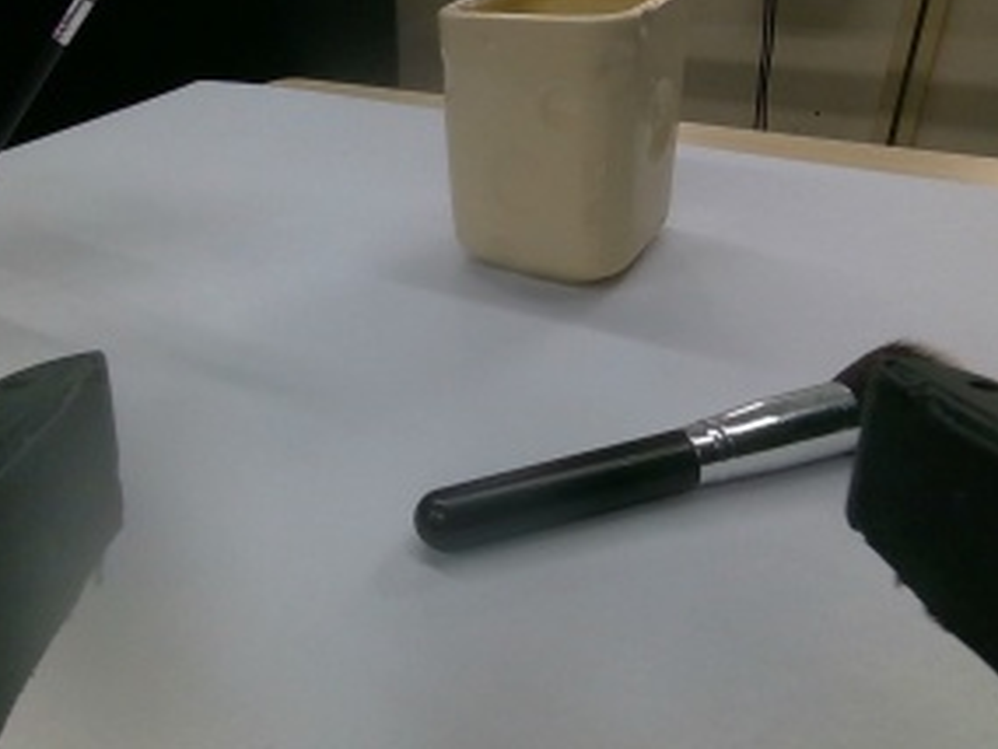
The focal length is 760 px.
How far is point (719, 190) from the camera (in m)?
0.389
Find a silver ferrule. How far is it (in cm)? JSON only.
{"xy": [793, 428], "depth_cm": 21.5}
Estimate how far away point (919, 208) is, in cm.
35.0
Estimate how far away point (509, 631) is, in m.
0.186
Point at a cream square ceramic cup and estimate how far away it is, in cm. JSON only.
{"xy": [565, 47], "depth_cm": 26.5}
